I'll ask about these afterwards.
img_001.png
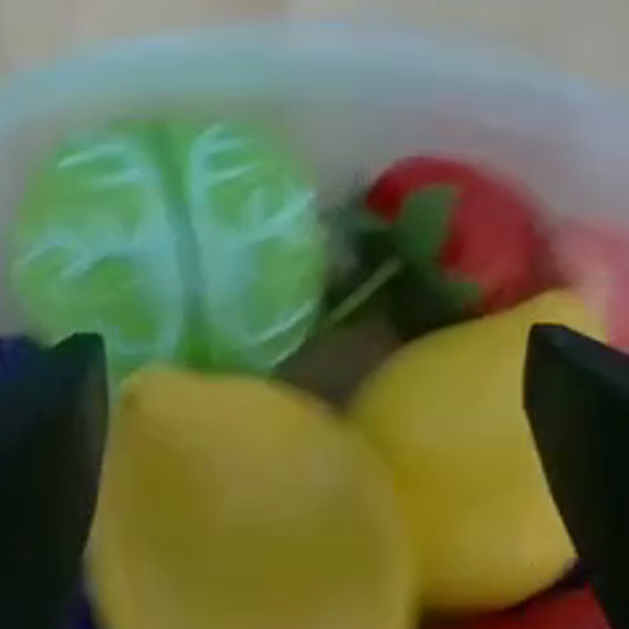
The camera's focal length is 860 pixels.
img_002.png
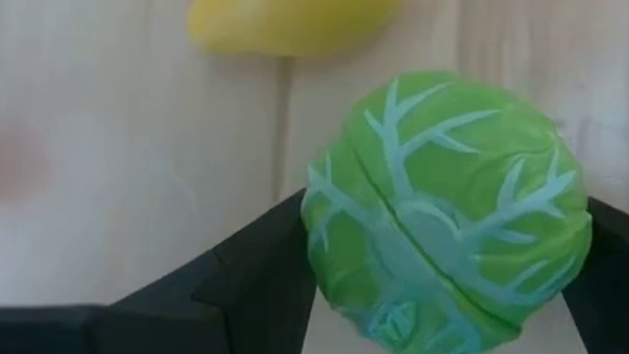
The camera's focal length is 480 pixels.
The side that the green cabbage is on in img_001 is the left.
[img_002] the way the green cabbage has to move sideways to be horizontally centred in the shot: left.
